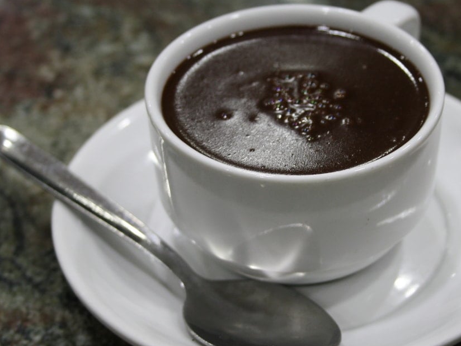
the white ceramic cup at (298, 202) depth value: 26.8 cm
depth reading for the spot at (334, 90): 29.9 cm
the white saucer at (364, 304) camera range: 30.0 cm
